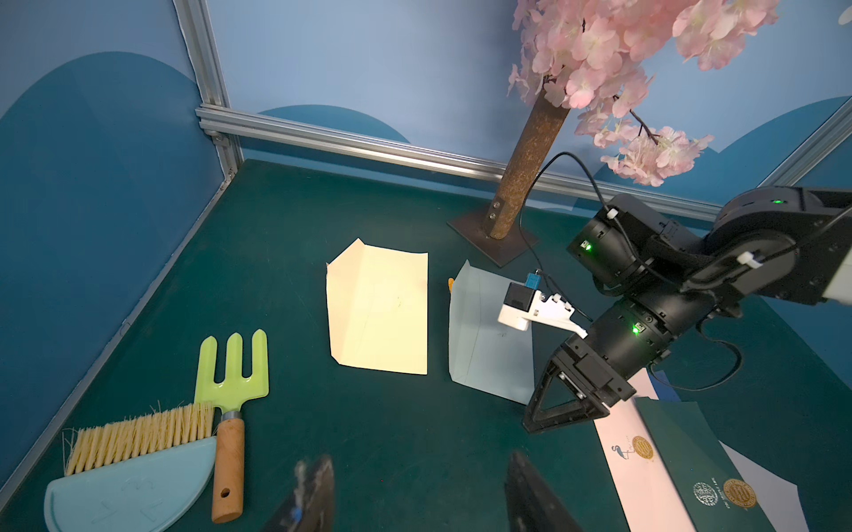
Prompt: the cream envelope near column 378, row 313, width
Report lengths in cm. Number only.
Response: 14.2

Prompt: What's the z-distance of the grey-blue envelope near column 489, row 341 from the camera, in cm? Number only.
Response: 42.3

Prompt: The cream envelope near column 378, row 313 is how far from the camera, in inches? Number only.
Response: 16.4

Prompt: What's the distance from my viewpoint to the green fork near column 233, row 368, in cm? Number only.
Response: 33.4

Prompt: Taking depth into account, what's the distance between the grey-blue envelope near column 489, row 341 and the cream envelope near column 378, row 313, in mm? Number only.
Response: 160

